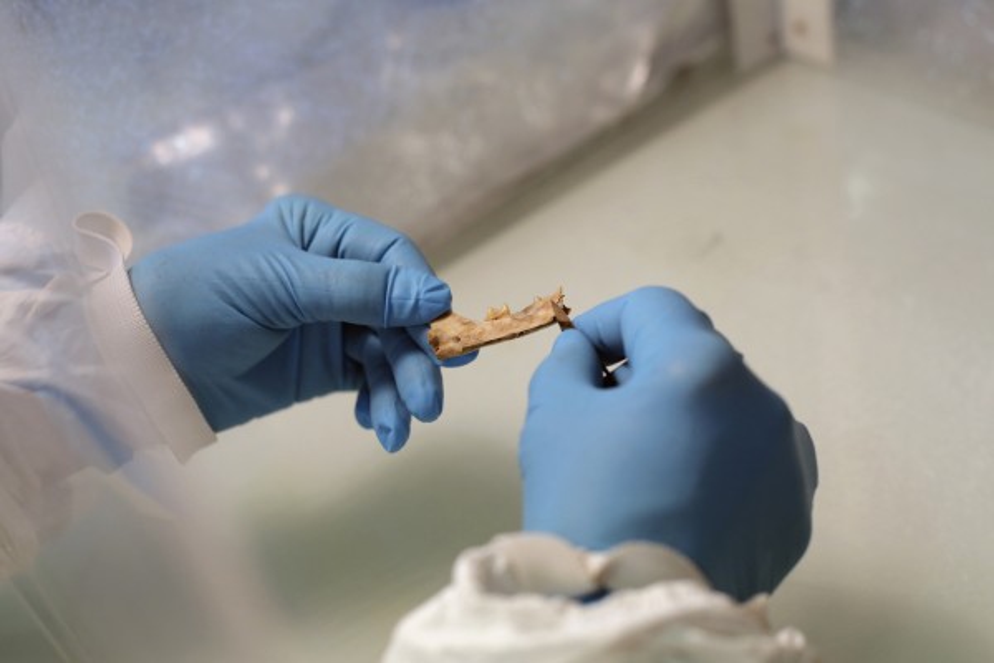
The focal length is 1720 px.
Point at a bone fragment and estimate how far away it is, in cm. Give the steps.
Position in the image: (496, 325)
Edges: (429, 342), (569, 309)
Span in the image = √((569 - 429)² + (342 - 309)²) = 144 px
Actual span ≈ 5.6 cm
Depth = focal length × actual span / span in the image = 1720 × 5.6 / 144 = 66.9 cm
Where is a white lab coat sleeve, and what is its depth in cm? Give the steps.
Position in the image: (135, 338)
Edges: (82, 216), (188, 458)
Span in the image = √((188 - 82)² + (458 - 216)²) = 264 px
Actual span ≈ 10.4 cm
Depth = focal length × actual span / span in the image = 1720 × 10.4 / 264 = 67.8 cm
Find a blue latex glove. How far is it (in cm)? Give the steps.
Position in the image: (300, 315)
Edges: (135, 289), (463, 362)
Span in the image = √((463 - 135)² + (362 - 289)²) = 336 px
Actual span ≈ 13.8 cm
Depth = focal length × actual span / span in the image = 1720 × 13.8 / 336 = 70.6 cm
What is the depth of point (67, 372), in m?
0.621
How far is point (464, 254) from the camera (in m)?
0.880
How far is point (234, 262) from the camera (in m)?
0.704
